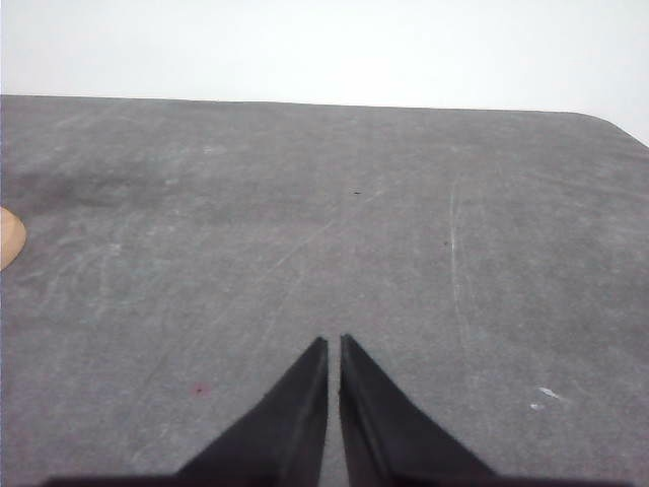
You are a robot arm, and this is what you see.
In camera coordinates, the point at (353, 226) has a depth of 40 centimetres.
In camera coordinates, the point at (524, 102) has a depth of 68 centimetres.
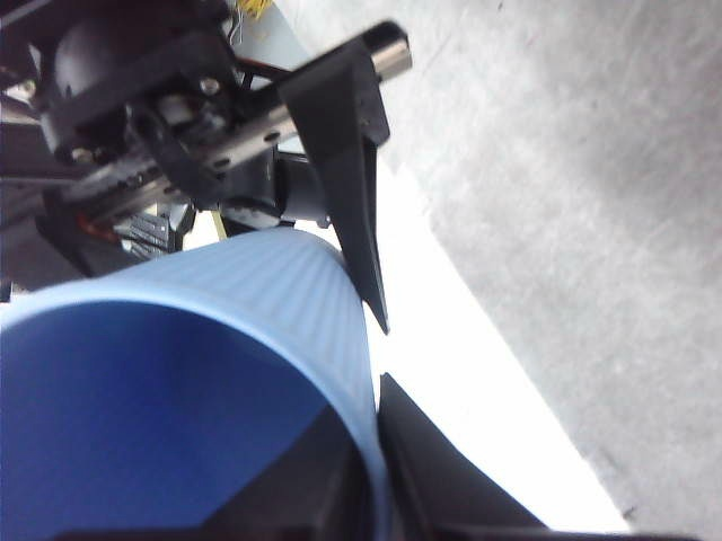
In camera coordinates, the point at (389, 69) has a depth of 16 centimetres.
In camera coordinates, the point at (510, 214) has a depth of 33 centimetres.
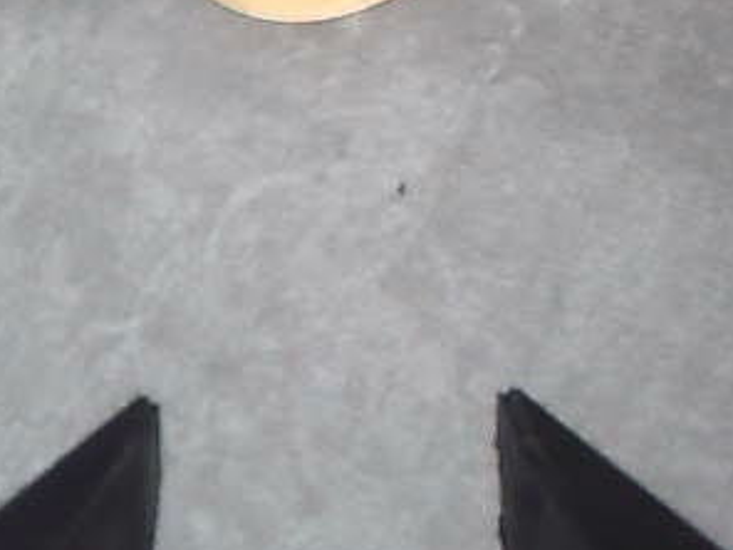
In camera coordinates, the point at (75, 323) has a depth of 38 centimetres.
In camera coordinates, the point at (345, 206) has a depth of 34 centimetres.
